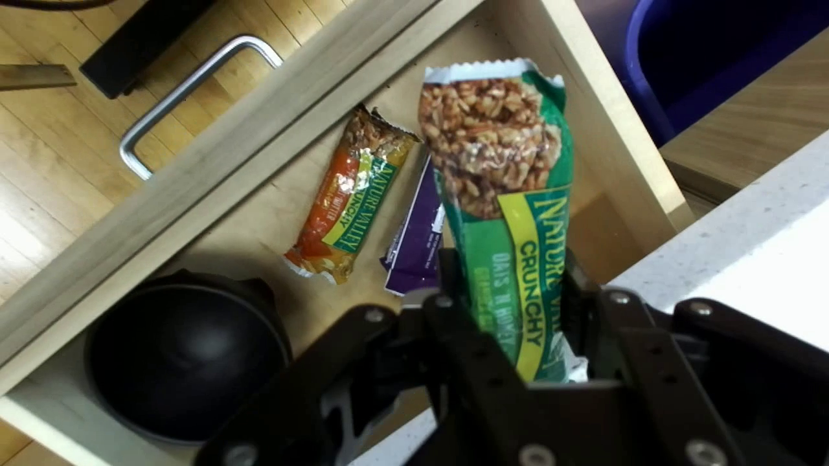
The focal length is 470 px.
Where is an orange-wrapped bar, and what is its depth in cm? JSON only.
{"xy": [352, 200], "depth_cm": 30.3}
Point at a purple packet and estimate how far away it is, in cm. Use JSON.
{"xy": [420, 239], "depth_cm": 31.1}
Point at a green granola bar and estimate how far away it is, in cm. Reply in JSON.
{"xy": [508, 220], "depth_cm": 13.3}
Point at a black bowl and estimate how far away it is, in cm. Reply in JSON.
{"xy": [188, 356], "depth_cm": 34.0}
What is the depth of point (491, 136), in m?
0.125
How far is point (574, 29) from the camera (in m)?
0.216
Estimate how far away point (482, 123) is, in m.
0.126
